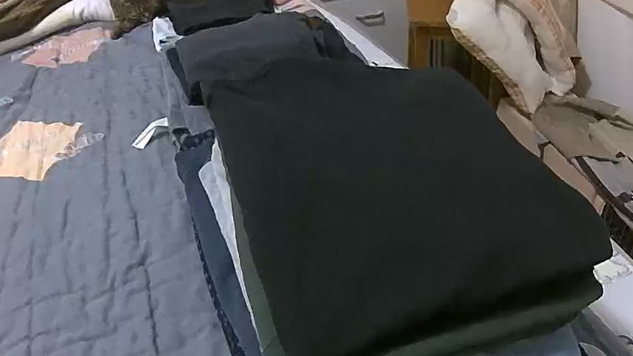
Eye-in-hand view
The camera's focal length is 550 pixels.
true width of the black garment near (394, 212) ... 23 centimeters
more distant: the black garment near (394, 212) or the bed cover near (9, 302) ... The bed cover
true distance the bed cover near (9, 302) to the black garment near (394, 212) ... 52 centimeters
